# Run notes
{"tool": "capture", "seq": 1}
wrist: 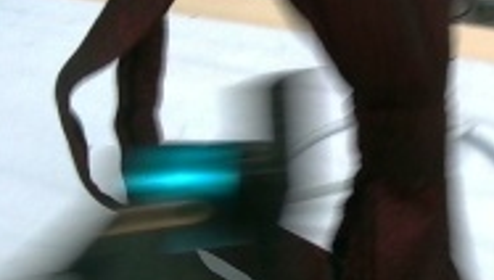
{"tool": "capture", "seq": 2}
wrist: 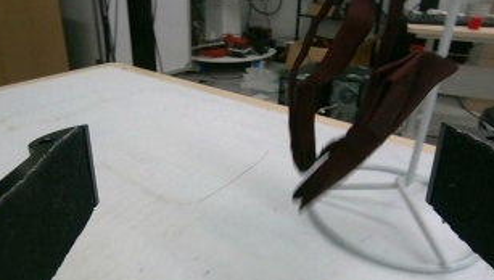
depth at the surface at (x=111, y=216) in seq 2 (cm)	28.2
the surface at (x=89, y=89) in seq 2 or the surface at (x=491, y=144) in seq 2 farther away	surface at (x=89, y=89) in seq 2
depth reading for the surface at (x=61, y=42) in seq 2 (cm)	184.4
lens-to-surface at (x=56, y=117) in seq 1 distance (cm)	37.5
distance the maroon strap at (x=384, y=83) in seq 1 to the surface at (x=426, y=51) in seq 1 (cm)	0.9
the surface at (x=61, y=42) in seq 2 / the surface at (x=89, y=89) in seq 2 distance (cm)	155.8
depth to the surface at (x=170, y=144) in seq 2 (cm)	39.8
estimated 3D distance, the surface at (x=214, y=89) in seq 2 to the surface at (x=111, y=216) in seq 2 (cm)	33.3
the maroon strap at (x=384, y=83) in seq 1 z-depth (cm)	9.8
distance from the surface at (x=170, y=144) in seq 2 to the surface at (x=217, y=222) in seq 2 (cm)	14.6
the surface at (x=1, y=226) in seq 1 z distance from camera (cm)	31.7
